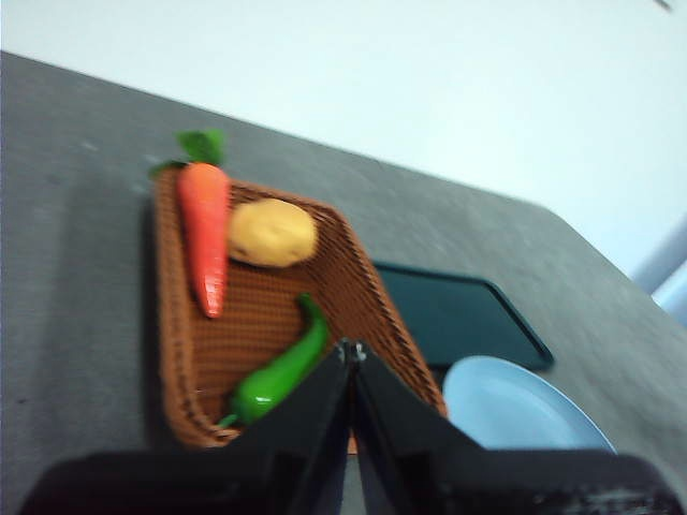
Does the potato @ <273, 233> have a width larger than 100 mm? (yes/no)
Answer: no
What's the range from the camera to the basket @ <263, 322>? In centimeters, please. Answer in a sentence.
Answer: The range from the camera to the basket @ <263, 322> is 41.6 cm.
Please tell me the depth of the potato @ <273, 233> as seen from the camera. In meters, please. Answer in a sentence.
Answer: The camera sees the potato @ <273, 233> at a depth of 0.437 m.
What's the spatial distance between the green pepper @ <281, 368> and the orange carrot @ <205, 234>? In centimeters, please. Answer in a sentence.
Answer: Going straight from the green pepper @ <281, 368> to the orange carrot @ <205, 234> covers 13.5 cm.
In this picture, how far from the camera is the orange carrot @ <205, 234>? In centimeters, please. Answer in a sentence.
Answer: The orange carrot @ <205, 234> appears at a camera distance of 40.2 cm.
